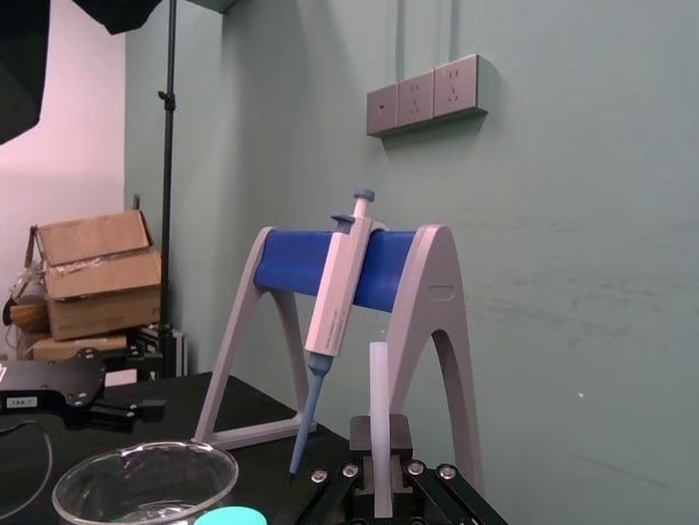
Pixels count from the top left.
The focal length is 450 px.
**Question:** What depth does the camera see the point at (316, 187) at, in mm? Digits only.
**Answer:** 1124

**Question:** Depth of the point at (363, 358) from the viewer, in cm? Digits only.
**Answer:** 97.2

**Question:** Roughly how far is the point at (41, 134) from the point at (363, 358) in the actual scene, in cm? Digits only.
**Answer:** 219.5

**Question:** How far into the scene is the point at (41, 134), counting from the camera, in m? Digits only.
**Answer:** 2.253

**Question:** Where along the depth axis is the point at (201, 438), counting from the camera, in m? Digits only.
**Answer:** 0.532

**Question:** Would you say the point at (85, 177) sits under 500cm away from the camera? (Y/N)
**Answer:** Y

